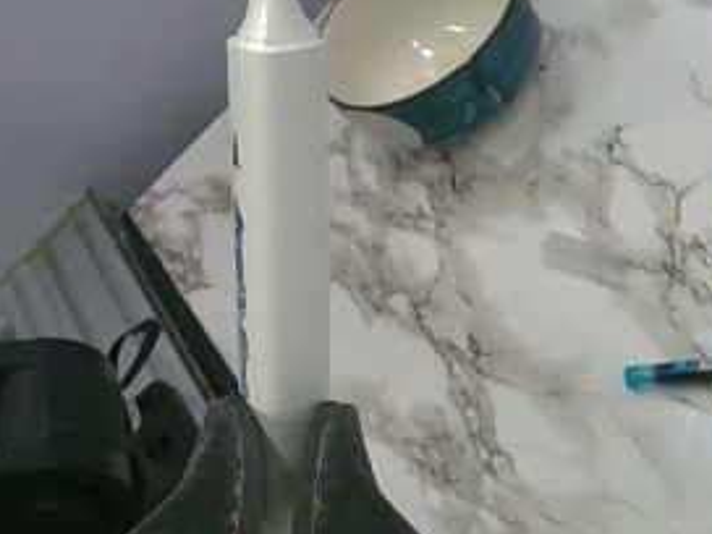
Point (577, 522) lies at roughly 40 cm from the camera.
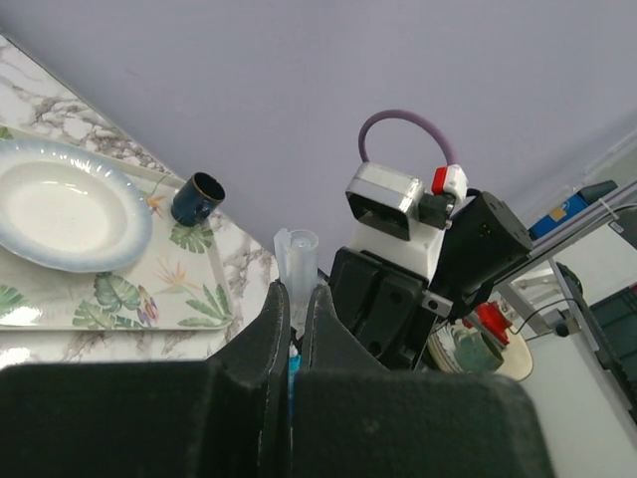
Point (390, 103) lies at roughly 70 cm from the camera.
